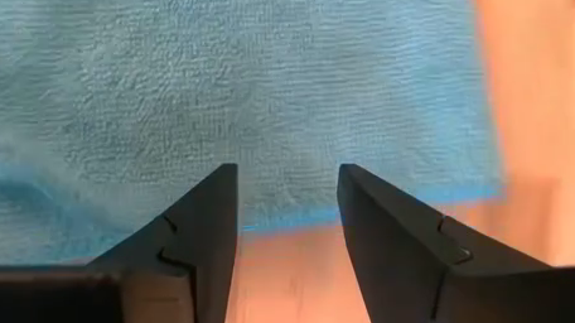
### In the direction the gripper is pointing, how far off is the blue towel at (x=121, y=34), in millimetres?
28 mm

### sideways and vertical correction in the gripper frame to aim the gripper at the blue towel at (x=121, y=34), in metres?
Left: 0.052 m, up: 0.036 m

